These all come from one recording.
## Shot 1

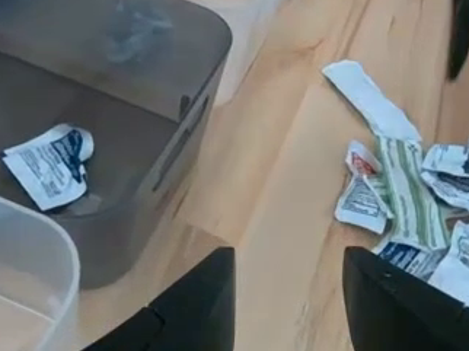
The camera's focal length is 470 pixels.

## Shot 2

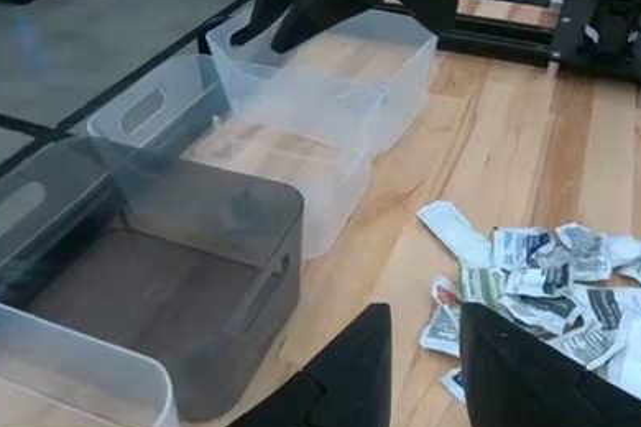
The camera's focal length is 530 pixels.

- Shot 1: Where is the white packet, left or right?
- Left.
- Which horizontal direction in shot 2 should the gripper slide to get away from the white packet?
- Left.
